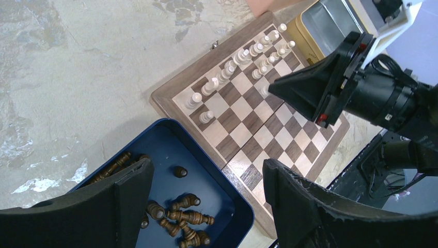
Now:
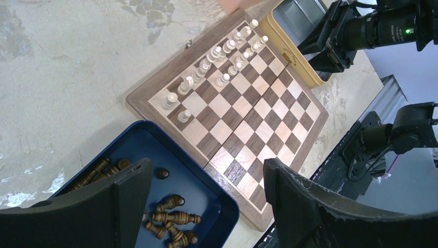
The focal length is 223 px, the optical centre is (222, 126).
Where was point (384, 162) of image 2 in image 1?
[402, 178]
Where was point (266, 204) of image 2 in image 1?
hidden
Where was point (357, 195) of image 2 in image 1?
hidden
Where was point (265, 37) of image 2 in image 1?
[292, 43]
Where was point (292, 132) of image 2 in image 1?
[311, 140]
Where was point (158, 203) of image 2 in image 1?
[174, 201]
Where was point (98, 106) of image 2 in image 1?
[124, 100]
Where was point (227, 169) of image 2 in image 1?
[243, 173]
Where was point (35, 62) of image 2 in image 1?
[68, 53]
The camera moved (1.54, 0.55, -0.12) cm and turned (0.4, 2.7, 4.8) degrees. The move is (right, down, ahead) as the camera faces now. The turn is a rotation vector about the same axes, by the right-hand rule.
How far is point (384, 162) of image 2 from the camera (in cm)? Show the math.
Same point in image 1: (402, 178)
Lens distortion: small
Corrected for the turn = (402, 178) rotated by (-0.4, -2.7, -4.8) degrees = (389, 163)
Shift in x = 389 - 384 = 5 px, too small to triangulate
Depth ≈ 54.6 cm
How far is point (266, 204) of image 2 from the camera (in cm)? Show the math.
Same point in image 1: hidden, so can't triangulate
Depth ≈ 35.7 cm
